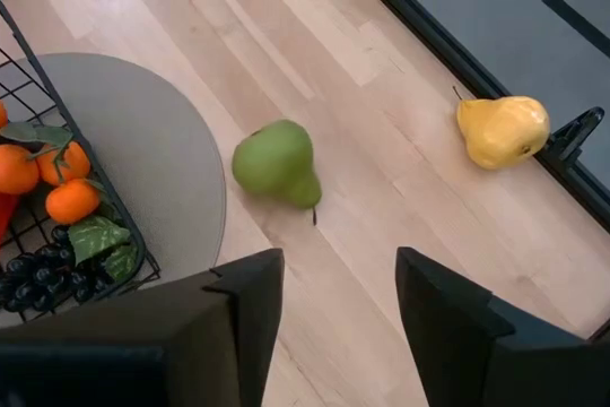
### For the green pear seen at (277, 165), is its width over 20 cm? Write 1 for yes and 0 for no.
0

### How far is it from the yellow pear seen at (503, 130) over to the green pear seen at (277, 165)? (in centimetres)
22.1 cm

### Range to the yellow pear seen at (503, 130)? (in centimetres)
35.2 cm

